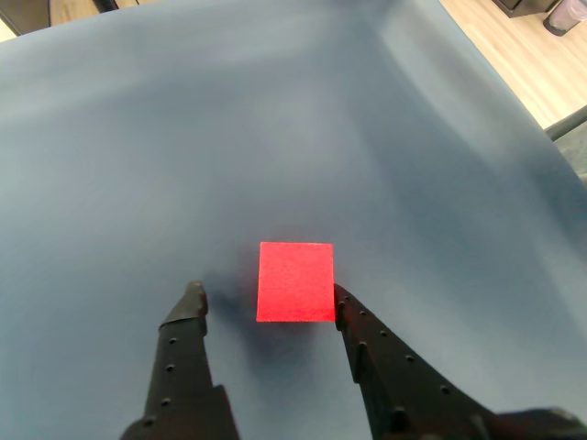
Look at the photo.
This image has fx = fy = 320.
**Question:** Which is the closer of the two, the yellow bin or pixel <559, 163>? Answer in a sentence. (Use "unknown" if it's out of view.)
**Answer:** unknown

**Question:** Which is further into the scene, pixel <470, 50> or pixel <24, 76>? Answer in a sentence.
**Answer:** The more distant is pixel <470, 50>.

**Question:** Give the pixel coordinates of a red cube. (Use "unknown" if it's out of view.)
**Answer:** <295, 281>

